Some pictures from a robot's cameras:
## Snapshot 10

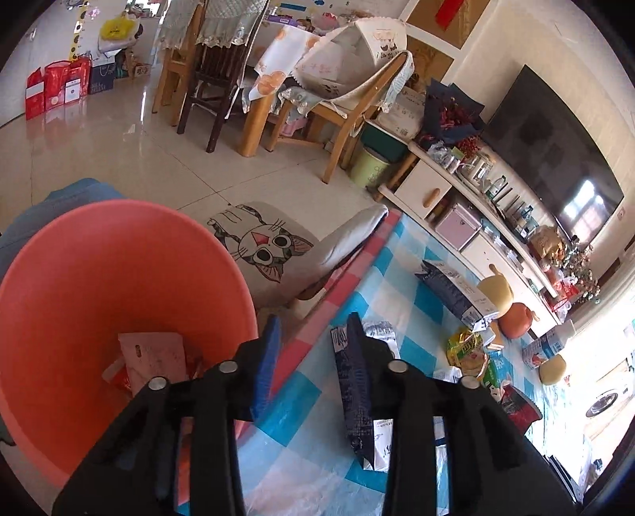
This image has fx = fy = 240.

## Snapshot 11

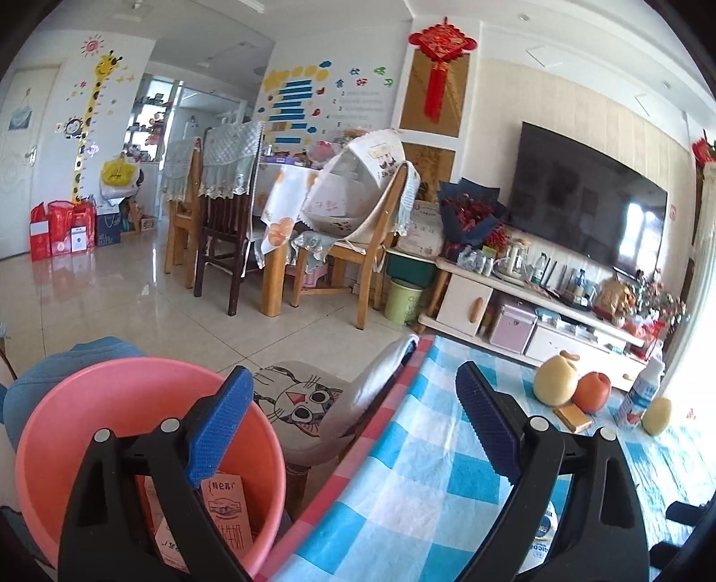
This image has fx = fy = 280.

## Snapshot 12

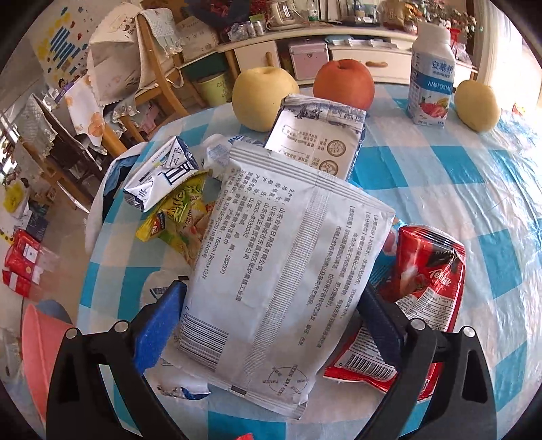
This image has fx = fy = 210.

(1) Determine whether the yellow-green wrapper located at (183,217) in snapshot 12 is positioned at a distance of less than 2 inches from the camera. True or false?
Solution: False.
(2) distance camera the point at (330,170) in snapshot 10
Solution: Approximately 52.0 inches.
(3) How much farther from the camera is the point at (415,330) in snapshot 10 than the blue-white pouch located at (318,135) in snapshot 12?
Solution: 6.0 inches.
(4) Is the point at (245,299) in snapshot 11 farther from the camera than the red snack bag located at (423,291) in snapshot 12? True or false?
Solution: True.
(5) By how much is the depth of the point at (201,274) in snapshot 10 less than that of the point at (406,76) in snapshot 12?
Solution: 26.9 inches.
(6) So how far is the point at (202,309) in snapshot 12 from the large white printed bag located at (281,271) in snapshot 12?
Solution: Approximately 1.7 inches.
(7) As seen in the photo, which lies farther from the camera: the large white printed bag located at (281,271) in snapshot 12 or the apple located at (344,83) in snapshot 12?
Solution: The apple.
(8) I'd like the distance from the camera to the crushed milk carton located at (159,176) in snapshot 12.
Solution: Approximately 5.4 inches.
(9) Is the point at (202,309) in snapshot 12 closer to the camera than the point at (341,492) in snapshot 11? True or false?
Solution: True.
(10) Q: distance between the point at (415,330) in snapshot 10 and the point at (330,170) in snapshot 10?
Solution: Approximately 47.7 inches.
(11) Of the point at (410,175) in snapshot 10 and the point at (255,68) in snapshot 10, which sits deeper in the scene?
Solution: The point at (410,175) in snapshot 10.
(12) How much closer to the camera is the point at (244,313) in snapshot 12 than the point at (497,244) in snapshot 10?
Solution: 42.9 inches.
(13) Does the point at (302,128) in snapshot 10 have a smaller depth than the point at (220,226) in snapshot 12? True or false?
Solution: False.
